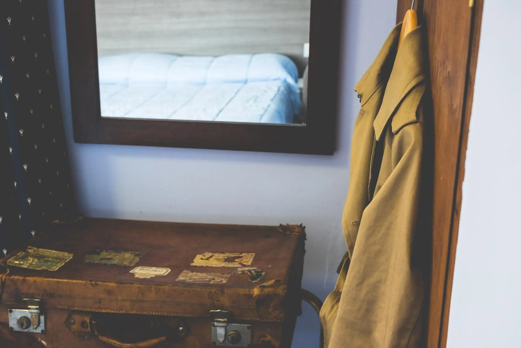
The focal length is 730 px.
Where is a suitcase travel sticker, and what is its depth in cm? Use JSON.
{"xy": [40, 259], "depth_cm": 143.0}
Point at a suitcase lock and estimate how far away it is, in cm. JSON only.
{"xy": [27, 317], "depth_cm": 137.8}
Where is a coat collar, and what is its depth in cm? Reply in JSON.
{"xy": [402, 81], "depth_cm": 114.0}
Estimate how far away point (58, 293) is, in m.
1.37
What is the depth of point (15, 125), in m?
1.49
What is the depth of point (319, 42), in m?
1.53
